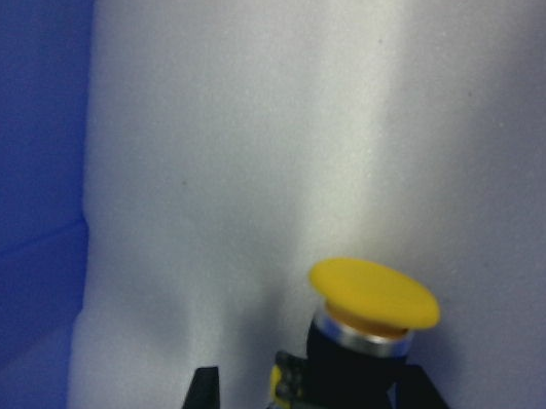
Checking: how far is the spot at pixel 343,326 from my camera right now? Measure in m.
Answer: 0.139 m
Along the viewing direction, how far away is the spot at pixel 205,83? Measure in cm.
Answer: 15.8 cm
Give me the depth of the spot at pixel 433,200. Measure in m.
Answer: 0.157 m
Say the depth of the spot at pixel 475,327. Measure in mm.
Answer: 161 mm
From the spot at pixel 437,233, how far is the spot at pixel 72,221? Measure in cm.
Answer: 12.2 cm
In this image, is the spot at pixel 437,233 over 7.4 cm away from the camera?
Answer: yes
